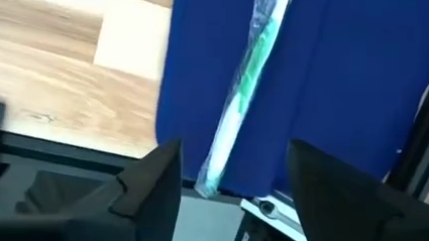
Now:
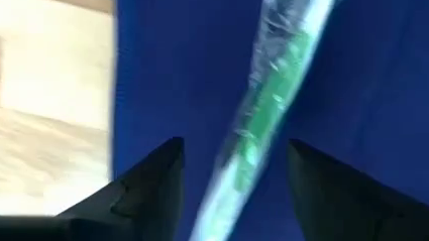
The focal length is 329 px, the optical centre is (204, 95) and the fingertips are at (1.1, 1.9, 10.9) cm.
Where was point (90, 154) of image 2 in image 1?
[146, 97]
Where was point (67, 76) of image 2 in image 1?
[139, 44]
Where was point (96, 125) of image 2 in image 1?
[152, 76]
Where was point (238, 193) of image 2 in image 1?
[239, 114]
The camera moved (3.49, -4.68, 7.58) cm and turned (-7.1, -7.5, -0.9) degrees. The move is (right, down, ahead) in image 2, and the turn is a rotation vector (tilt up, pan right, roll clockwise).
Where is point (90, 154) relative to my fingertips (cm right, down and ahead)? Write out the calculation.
In image 1: (146, 97)
Lens distortion: small
With the camera's turn undone = (146, 97) rotated by (7.1, 7.5, 0.9) degrees = (190, 56)
Shift in x = 190 - 90 = 100 px
Pixels from centre = 190 - 204 = -14 px
Depth = (focal length * move right - pixels from centre * move ahead) / shift = (329 * 3.49 - (-14) * 7.58) / 100 = (1148.21 - (-106.12)) / 100 = 1254.33 / 100 = 12.5 cm
Right of the camera = (x - centre x) * depth / focal length = (90 - 204) * 12.5 / 329 = -4.3 cm
Down from the camera = (y - centre y) * depth / focal length = (154 - 95) * 12.5 / 329 = 2.2 cm
From the fingertips = (right, down, depth) - fingertips = (-4.3, 2.2, 12.5) - (1.1, 1.9, 10.9) = (-5.4, 0.3, 1.6) cm
Between the fingers? no
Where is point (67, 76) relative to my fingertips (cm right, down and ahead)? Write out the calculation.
In image 1: (139, 44)
Lens distortion: small
With the camera's turn undone = (139, 44) rotated by (7.1, 7.5, 0.9) degrees = (183, 2)
Shift in x = 183 - 67 = 116 px
Pixels from centre = 183 - 204 = -21 px
Depth = (focal length * move right - pixels from centre * move ahead) / shift = (329 * 3.49 - (-21) * 7.58) / 116 = (1148.21 - (-159.18)) / 116 = 1307.39 / 116 = 11.3 cm
Right of the camera = (x - centre x) * depth / focal length = (67 - 204) * 11.3 / 329 = -4.7 cm
Down from the camera = (y - centre y) * depth / focal length = (76 - 95) * 11.3 / 329 = -0.7 cm
From the fingertips = (right, down, depth) - fingertips = (-4.7, -0.7, 11.3) - (1.1, 1.9, 10.9) = (-5.8, -2.6, 0.4) cm
Between the fingers? no
